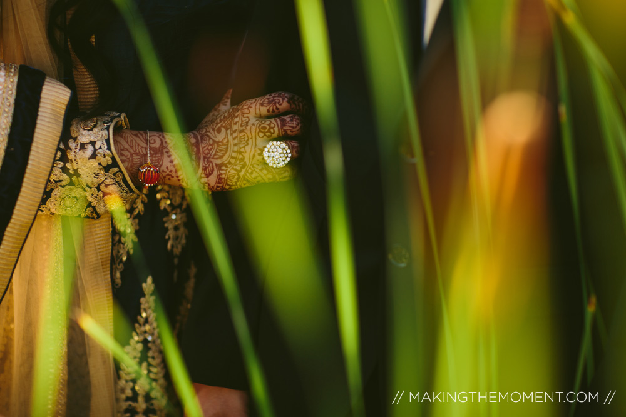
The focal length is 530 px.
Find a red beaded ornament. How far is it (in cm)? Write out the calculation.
Location: (148, 170)
Edges: (148, 130), (148, 186)
Size in pixels = 186 - 130 = 56 px
True size ≈ 5.8 cm
Depth = focal length · true size / size in pixels = 530 · 5.8 / 56 = 54.9 cm
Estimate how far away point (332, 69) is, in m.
0.493
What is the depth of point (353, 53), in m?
0.489
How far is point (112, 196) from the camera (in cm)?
55.1
